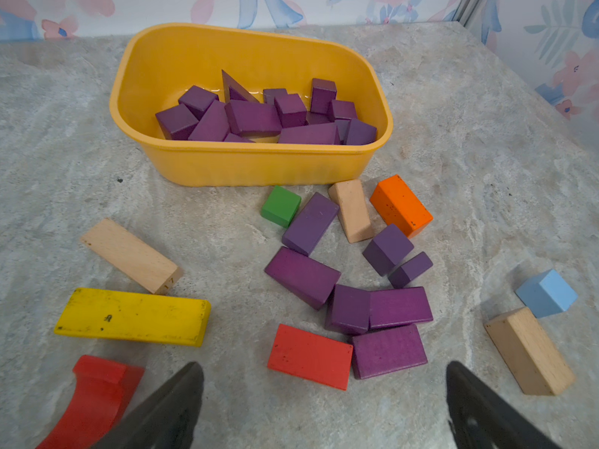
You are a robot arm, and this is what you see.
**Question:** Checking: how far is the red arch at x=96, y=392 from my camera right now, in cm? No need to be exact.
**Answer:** Relative to the camera, the red arch at x=96, y=392 sits at a depth of 15 cm.

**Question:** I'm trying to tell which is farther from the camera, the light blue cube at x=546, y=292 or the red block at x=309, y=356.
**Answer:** Measured from the camera, the farther of the light blue cube at x=546, y=292 and the red block at x=309, y=356 is the light blue cube.

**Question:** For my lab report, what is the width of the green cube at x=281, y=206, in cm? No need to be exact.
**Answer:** The green cube at x=281, y=206 is approximately 3 cm in width.

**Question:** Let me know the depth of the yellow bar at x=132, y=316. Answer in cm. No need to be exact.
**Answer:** The z-distance from the camera to the yellow bar at x=132, y=316 is 18 cm.

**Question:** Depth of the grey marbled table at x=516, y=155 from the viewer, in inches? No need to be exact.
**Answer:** In this image, the depth of the grey marbled table at x=516, y=155 is roughly 15 in.

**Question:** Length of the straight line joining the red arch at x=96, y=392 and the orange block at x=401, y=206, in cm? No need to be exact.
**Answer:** A straight line from the red arch at x=96, y=392 to the orange block at x=401, y=206 would be 26 cm long.

